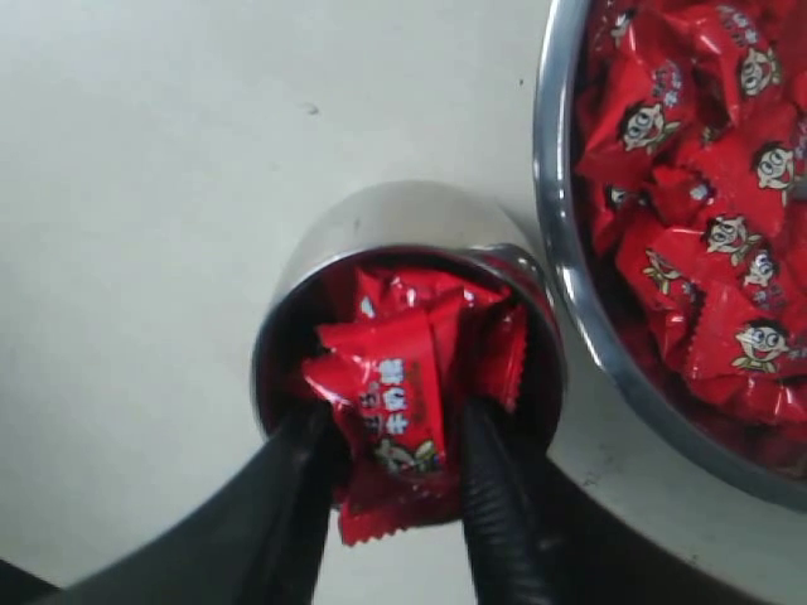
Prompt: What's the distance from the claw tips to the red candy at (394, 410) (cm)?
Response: 0.7 cm.

